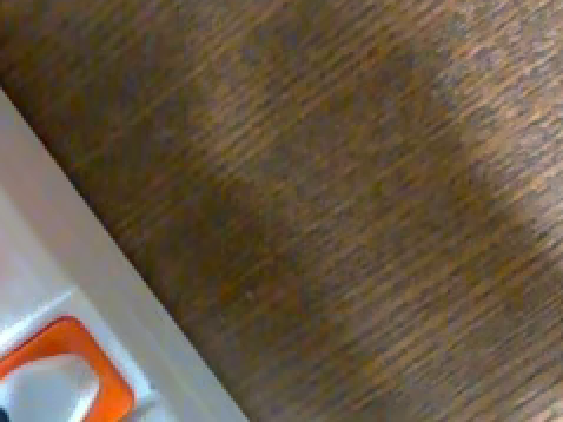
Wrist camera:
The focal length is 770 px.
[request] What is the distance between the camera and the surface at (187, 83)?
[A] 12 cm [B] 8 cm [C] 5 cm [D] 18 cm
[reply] [A] 12 cm
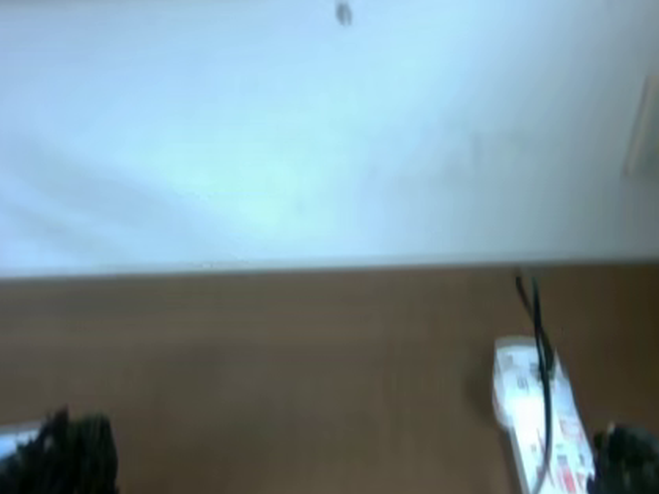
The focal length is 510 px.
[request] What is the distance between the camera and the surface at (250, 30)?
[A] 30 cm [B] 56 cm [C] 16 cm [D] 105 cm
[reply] [B] 56 cm
